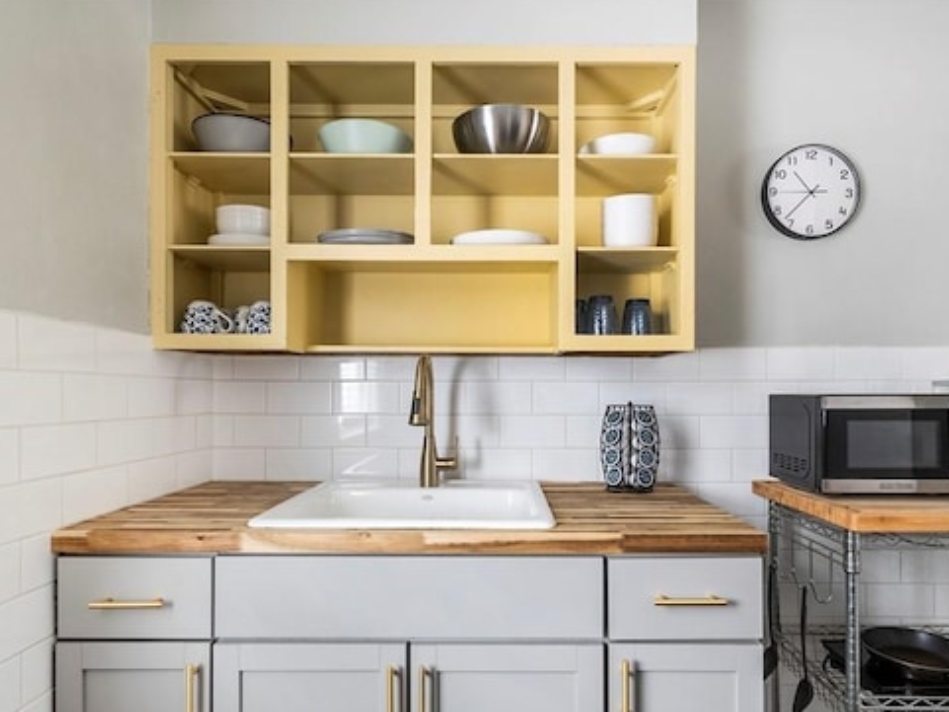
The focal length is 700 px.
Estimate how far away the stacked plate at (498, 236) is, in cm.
185.5
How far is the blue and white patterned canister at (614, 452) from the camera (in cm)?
202.1
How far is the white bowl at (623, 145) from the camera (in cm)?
185.8
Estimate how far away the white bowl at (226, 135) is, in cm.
186.6
